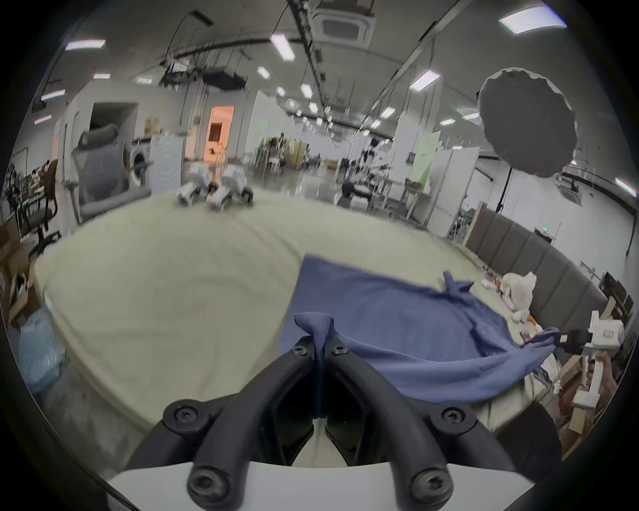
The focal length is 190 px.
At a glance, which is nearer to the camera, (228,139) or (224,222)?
(224,222)

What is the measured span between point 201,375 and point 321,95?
8.553 meters

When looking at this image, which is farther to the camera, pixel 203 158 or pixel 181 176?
pixel 203 158

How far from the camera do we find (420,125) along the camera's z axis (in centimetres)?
451.0

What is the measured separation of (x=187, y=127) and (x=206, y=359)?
7.886m

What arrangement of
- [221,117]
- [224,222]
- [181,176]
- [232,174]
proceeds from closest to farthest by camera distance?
[224,222] < [232,174] < [181,176] < [221,117]

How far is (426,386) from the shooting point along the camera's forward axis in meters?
0.206

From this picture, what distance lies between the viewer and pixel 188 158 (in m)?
5.288

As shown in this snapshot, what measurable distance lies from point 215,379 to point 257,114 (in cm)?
757.4

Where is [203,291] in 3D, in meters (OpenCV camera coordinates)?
(-0.215, 0.066, 0.302)

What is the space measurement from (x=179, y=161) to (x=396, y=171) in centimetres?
555.5

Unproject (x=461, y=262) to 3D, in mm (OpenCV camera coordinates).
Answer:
(741, 37, 806)

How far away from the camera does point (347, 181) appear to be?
4.047m

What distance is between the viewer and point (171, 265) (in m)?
0.332

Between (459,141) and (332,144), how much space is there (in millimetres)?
4993

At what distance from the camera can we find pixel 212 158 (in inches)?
224.52

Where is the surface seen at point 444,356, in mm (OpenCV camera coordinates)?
(244, 196, 283)

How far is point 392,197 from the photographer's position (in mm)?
4926

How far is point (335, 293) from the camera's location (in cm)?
39.0

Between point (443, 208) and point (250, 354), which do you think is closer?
point (250, 354)

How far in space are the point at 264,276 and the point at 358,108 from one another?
8.235 m

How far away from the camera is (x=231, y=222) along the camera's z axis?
1.948 ft

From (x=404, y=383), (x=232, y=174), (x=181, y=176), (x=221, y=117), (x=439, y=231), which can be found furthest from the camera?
(x=221, y=117)
